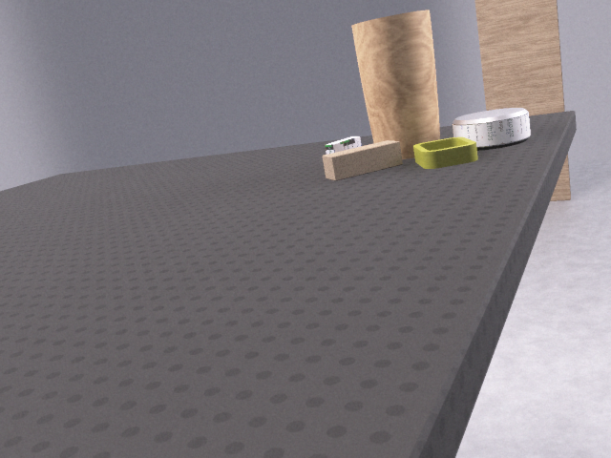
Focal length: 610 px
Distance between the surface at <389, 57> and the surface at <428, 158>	14 centimeters
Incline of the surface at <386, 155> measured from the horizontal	90°
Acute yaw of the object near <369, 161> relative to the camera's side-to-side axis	21°
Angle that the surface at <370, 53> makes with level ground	89°
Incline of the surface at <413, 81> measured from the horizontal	88°
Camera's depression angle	14°
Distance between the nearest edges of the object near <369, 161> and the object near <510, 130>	7 centimeters
